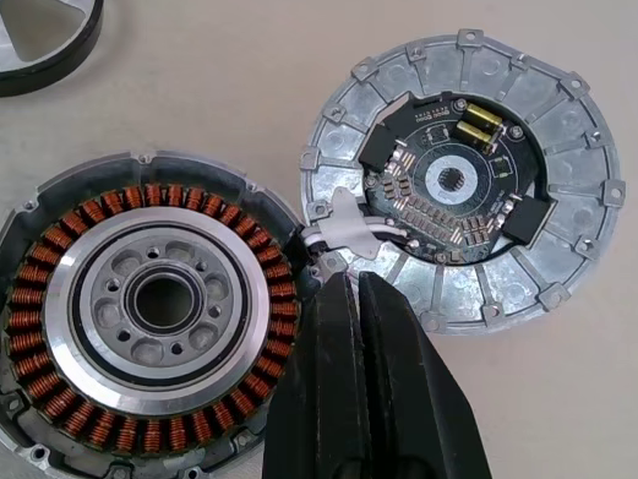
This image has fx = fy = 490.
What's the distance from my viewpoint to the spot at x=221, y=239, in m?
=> 0.137m.
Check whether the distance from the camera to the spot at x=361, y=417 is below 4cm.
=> No.
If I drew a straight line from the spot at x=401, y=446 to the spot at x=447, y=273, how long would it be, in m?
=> 0.081m.
